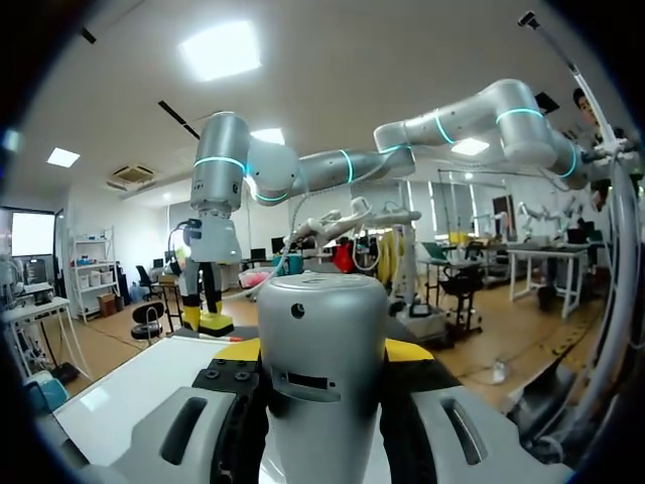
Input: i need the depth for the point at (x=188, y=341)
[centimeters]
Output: I'd say 43.8 cm.
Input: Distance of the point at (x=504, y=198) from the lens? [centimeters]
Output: It's about 397.7 cm away.
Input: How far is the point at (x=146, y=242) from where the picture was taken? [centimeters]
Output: Its depth is about 401.3 cm.
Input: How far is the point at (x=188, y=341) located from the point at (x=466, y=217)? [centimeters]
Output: Roughly 516.5 cm in a straight line.
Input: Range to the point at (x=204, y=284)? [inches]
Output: Close to 14.0 in.
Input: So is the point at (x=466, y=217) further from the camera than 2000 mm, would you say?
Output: yes
